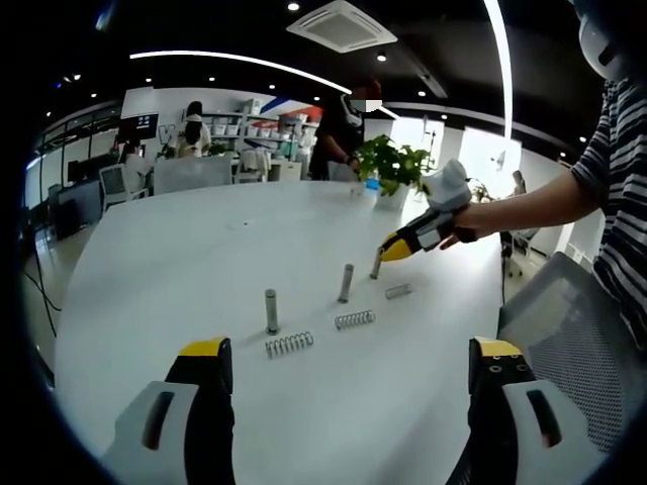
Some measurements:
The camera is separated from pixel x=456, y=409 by 15.1 cm.
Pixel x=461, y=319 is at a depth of 29.2 cm.
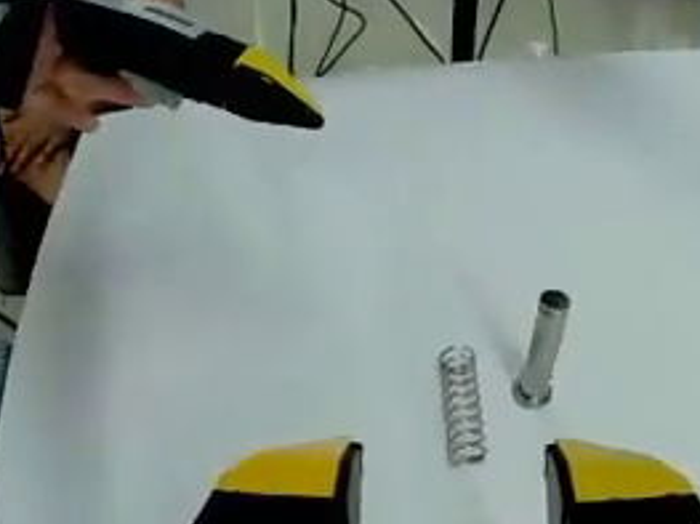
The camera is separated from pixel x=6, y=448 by 21.9 cm.
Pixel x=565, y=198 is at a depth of 37.0 cm.
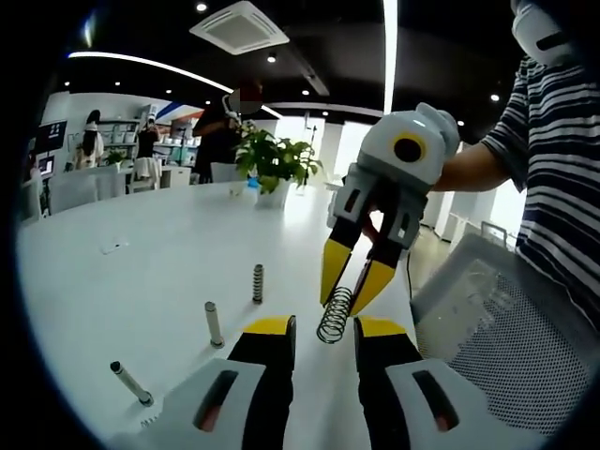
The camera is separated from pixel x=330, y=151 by 442.8 cm.
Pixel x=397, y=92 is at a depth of 272.2 cm.
